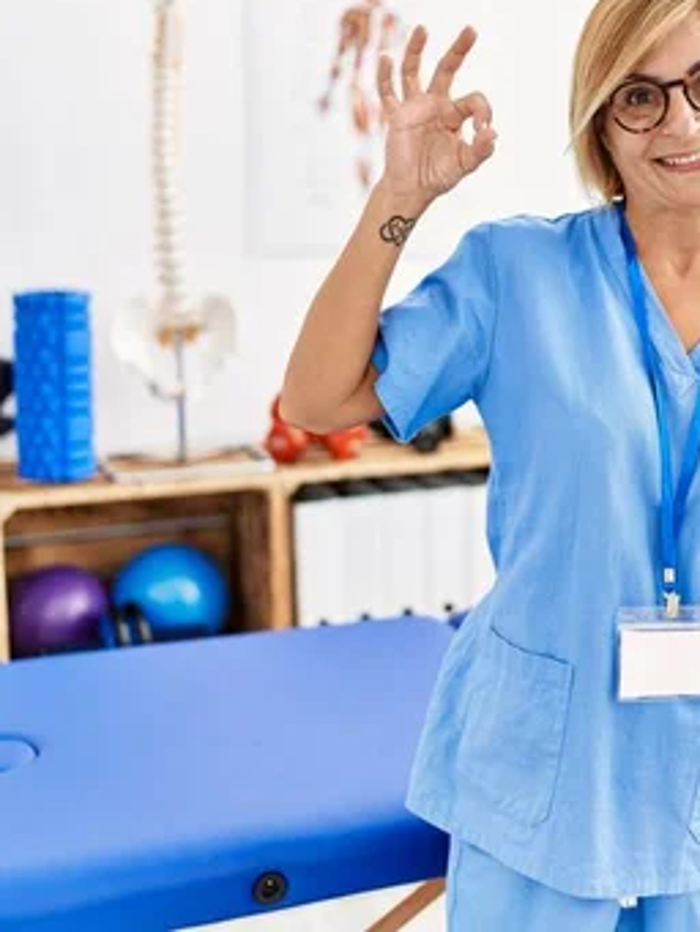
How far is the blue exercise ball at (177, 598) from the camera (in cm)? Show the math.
Opposite edges: (110, 592), (230, 592)
Actual span: about 22.7 cm
Span in the image = 230 - 110 = 120 px
Focal length: about 1540 px
Distance from the camera = focal length * actual span / span in the image = 1540 * 22.7 / 120 = 291.3 cm
